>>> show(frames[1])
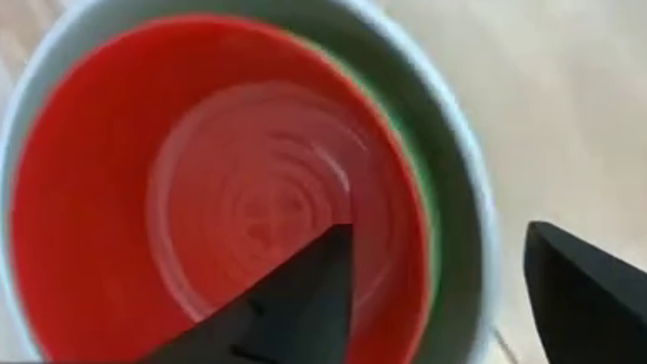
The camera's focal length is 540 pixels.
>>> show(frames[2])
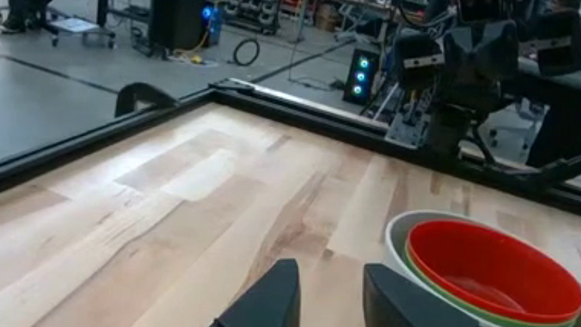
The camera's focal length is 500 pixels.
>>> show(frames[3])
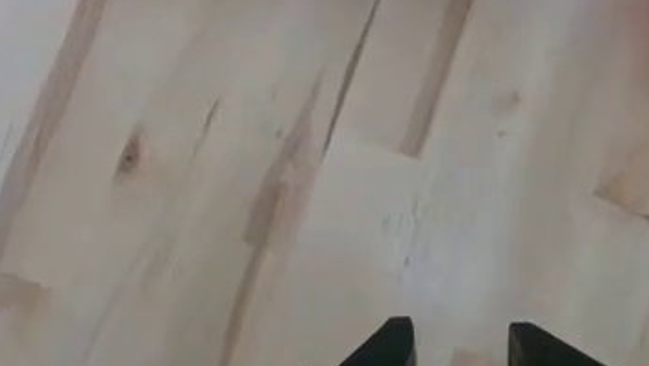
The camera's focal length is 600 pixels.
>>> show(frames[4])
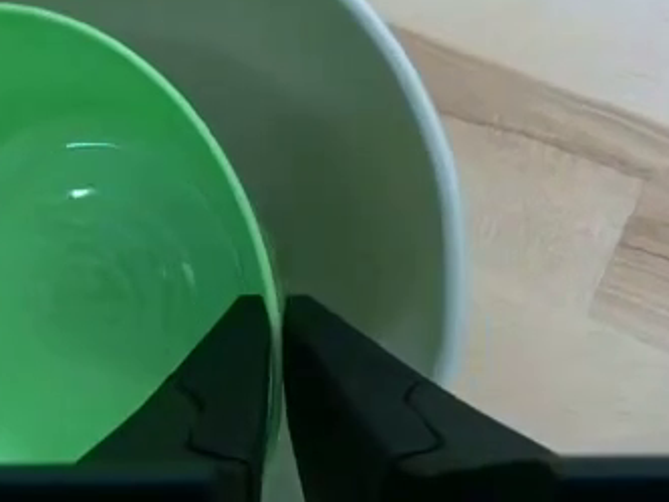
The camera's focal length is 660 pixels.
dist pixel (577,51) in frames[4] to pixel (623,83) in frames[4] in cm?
1.5 cm
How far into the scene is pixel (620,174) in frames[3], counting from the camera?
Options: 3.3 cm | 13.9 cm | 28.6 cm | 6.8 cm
28.6 cm
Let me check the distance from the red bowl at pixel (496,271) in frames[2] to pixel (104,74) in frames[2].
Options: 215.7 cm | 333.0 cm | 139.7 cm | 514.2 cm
333.0 cm
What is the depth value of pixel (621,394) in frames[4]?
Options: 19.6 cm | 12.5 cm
19.6 cm
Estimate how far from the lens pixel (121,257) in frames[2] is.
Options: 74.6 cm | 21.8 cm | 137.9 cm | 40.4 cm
40.4 cm
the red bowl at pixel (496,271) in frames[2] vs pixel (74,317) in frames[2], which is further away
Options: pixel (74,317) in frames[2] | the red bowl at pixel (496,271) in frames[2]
the red bowl at pixel (496,271) in frames[2]
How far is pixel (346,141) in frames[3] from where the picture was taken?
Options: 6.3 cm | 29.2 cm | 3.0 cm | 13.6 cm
29.2 cm
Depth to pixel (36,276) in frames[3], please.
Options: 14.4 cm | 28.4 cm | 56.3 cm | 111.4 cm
28.4 cm
